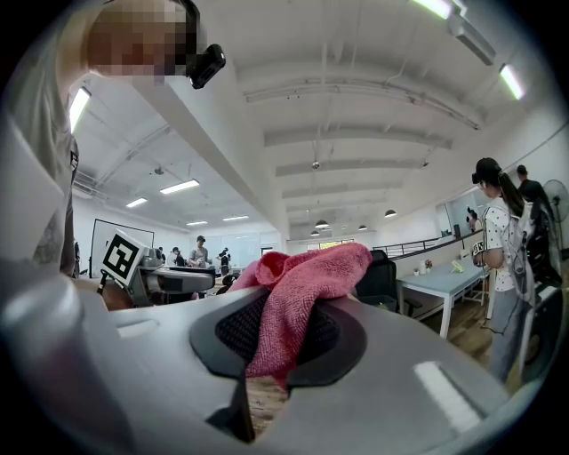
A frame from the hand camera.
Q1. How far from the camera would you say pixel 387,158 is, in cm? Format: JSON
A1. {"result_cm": 355.1}

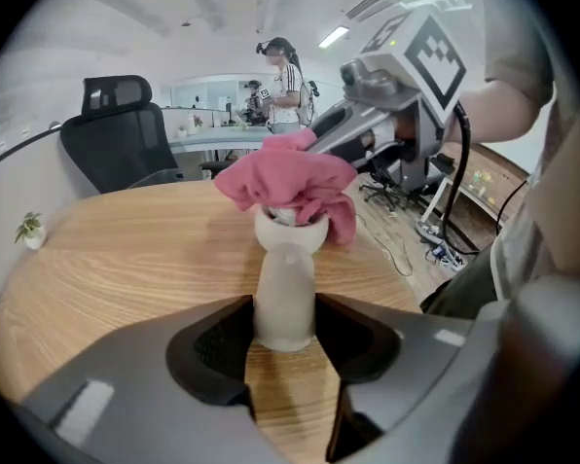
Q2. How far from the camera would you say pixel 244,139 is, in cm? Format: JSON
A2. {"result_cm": 78.1}

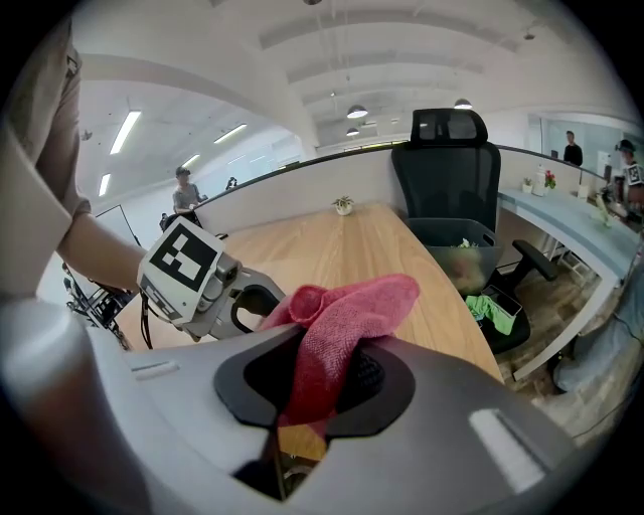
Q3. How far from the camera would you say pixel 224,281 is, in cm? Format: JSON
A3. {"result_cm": 15.8}

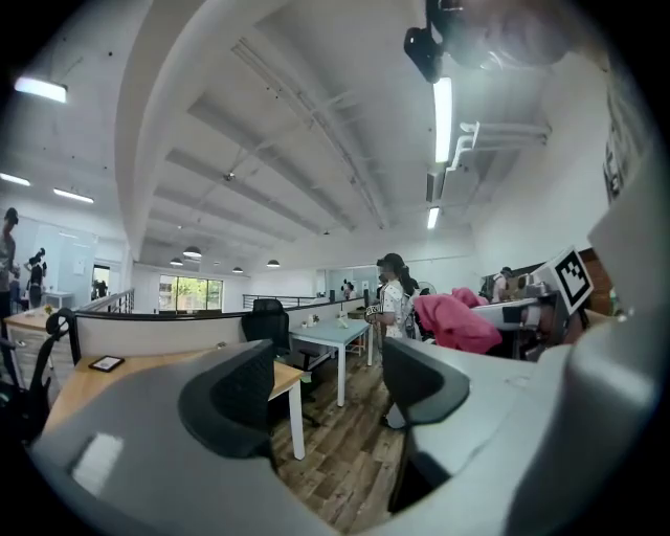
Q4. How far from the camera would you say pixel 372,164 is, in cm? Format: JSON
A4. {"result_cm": 280.6}

